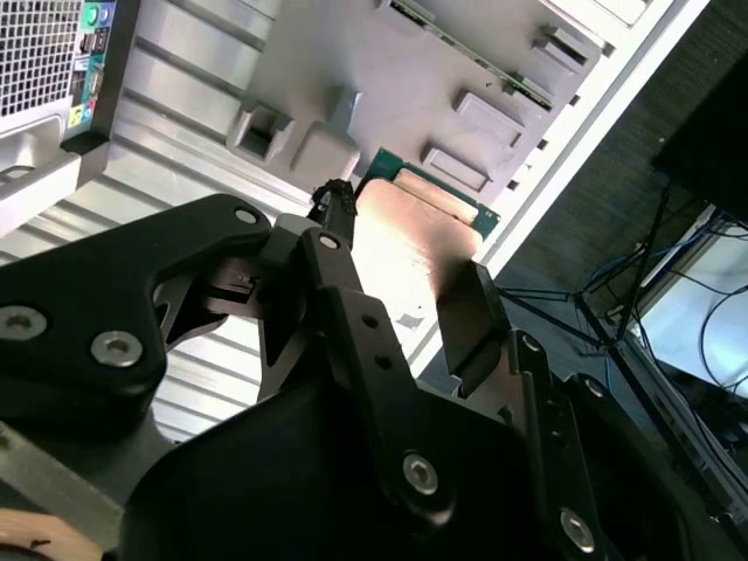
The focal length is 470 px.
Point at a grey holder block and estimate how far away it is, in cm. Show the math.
Pixel: (258, 134)
Endpoints: (235, 121), (283, 146)
Apparent size = √((283 − 235)² + (146 − 121)²) = 54 px
Actual size ≈ 3.7 cm
Depth = focal length × actual size ÷ apparent size = 470 × 3.7 ÷ 54 = 32.2 cm
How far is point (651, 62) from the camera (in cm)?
34.3
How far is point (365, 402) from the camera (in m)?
0.07
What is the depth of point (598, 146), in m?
1.20
